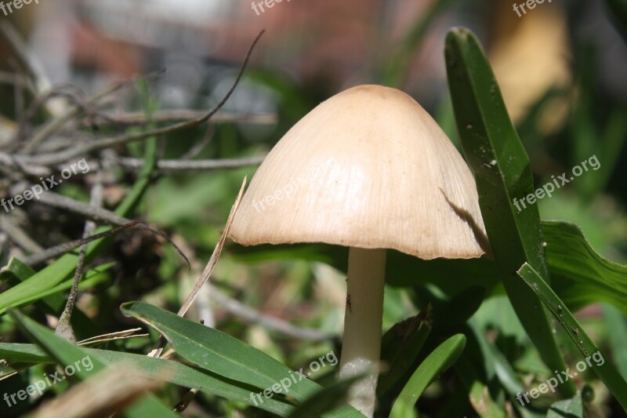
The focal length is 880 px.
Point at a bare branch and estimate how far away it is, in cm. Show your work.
Pixel: (193, 163)
Edges: (115, 163), (262, 160)
Size in the image = √((262 − 115)² + (163 − 160)²) = 147 px
True size ≈ 2.4 cm
Distance from the camera = focal length × true size / size in the image = 880 × 2.4 / 147 = 14.4 cm
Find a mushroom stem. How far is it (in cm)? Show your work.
Pixel: (363, 325)
Edges: (361, 412), (366, 250)
Size in the image = √((366 − 361)² + (412 − 250)²) = 162 px
True size ≈ 2.1 cm
Distance from the camera = focal length × true size / size in the image = 880 × 2.1 / 162 = 11.4 cm
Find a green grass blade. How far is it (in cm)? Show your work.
Pixel: (501, 185)
Edges: (458, 28), (567, 395)
Size in the image = √((567 − 458)² + (395 − 28)²) = 383 px
True size ≈ 4.5 cm
Distance from the camera = focal length × true size / size in the image = 880 × 4.5 / 383 = 10.3 cm
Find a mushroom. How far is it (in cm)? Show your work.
Pixel: (366, 203)
Edges: (364, 85), (368, 415)
Size in the image = √((368 − 364)² + (415 − 85)²) = 330 px
True size ≈ 3.9 cm
Distance from the camera = focal length × true size / size in the image = 880 × 3.9 / 330 = 10.4 cm
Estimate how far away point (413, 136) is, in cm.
10.5
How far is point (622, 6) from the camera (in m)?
0.14
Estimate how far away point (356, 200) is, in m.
0.10
